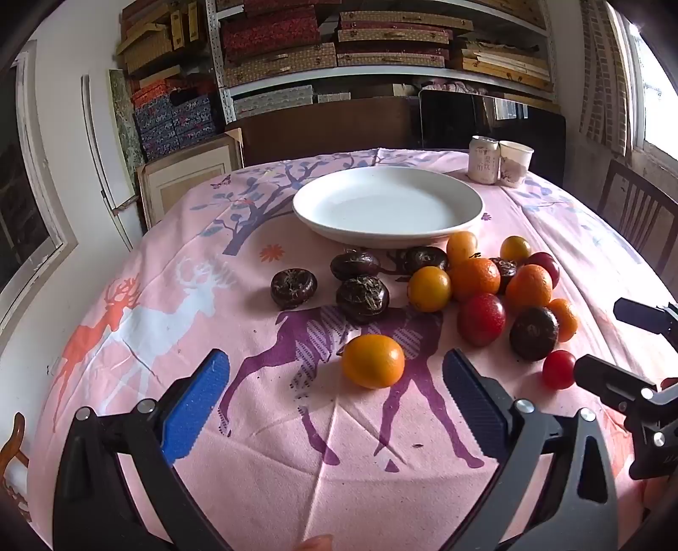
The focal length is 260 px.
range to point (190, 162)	106.2 cm
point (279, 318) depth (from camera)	22.3 cm
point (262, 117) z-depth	103.6 cm
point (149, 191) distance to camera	109.1 cm
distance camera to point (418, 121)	103.8 cm
